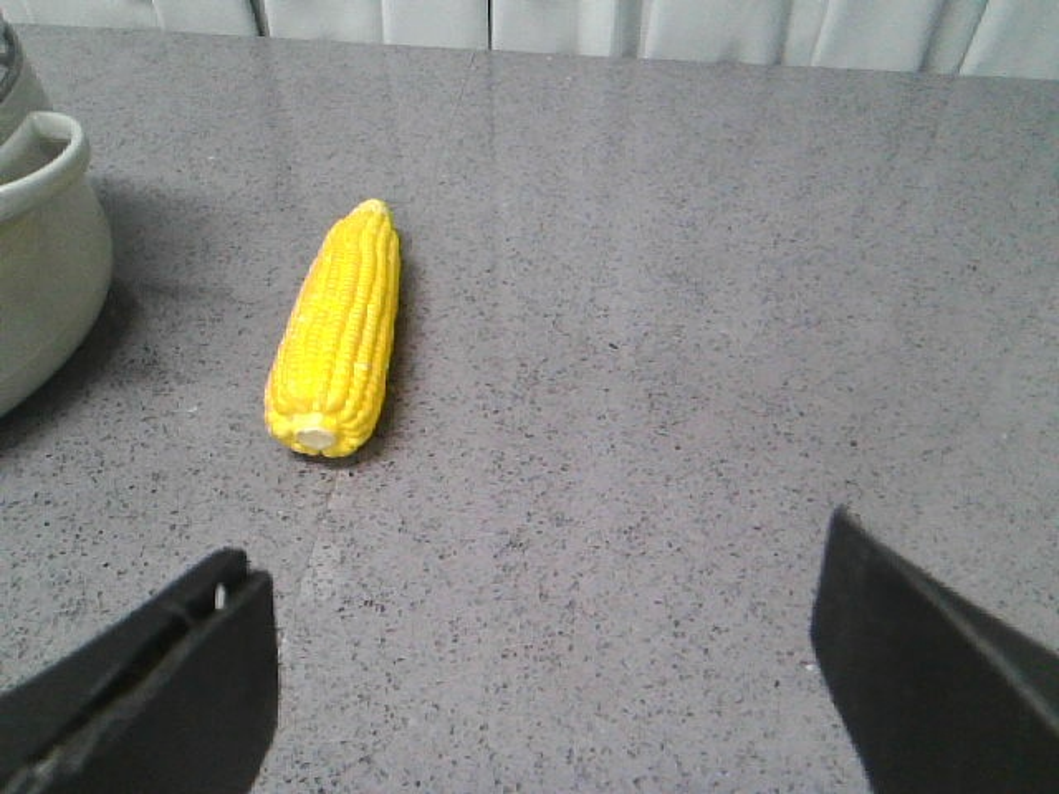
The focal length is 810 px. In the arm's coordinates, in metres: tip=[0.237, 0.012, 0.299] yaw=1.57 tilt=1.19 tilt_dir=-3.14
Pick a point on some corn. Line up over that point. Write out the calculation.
Corn: at (325, 389)
Going straight down, the gripper lands: below the picture
Error right in the picture ~ -0.092 m
Error up in the picture ~ 0.189 m
Picture right, in the arm's axes = (cos(yaw), sin(yaw)) = (cos(1.57), sin(1.57)) = (0.001, 1.000)
Picture up, in the arm's axes = (-sin(yaw), cos(yaw)) = (-1.000, 0.001)
Move = error right * picture right + error up * picture up = -0.092 * (0.001, 1.000) + 0.189 * (-1.000, 0.001) = (-0.189, -0.092) m
Goal = tip + move = (0.237, 0.012) + (-0.189, -0.092) = (0.048, -0.080) m
Length of the move = sqrt((-0.189)**2 + (-0.092)**2) = 0.210 m
Lined up before the move (within 0.02 m)? 0.210 >= 0.02, so no
